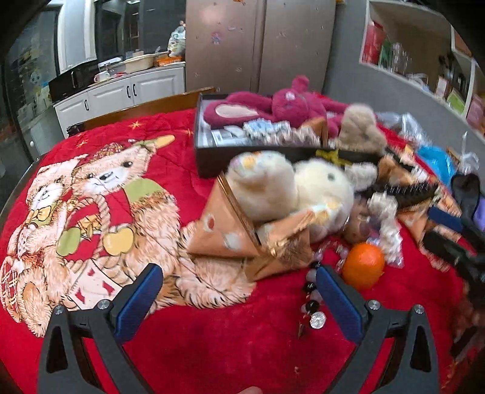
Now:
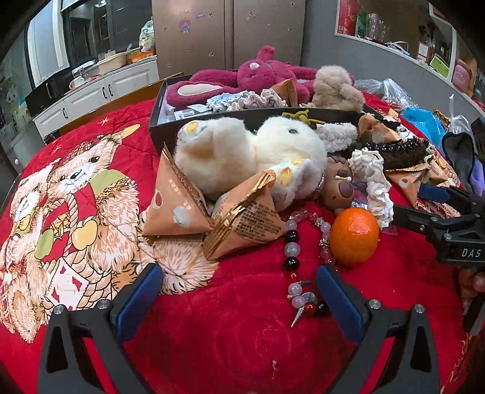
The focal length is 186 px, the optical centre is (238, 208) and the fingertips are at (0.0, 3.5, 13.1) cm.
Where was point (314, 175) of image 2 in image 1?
[343, 217]
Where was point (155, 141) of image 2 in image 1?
[199, 161]
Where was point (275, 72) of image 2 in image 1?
[308, 106]
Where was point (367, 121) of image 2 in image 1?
[387, 165]
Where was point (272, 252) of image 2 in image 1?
[301, 278]
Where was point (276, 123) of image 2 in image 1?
[318, 169]
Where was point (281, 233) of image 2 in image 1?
[310, 262]
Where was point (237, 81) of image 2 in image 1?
[272, 109]
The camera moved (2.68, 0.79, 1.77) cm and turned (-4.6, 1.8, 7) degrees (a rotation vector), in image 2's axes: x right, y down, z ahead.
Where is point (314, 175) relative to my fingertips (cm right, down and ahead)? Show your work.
Match in image 1: (343, 217)
Lens distortion: too large to triangulate
Depth ≈ 11.2 cm
Right of the camera ≈ 4.9 cm
Down from the camera ≈ -2.1 cm
Offset = (right, down, depth) − fingertips = (4.9, -2.1, 11.2) − (0.0, 3.5, 13.1) = (4.9, -5.6, -1.9) cm
Would closing now pinch that exact spot? no
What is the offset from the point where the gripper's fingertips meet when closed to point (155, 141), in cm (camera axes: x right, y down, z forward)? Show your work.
Match in image 1: (199, 161)
Lens distortion: too large to triangulate
Depth ≈ 15.4 cm
Right of the camera ≈ -7.8 cm
Down from the camera ≈ -6.4 cm
Offset = (right, down, depth) − fingertips = (-7.8, -6.4, 15.4) − (0.0, 3.5, 13.1) = (-7.8, -9.9, 2.3) cm
Would closing now pinch that exact spot? no
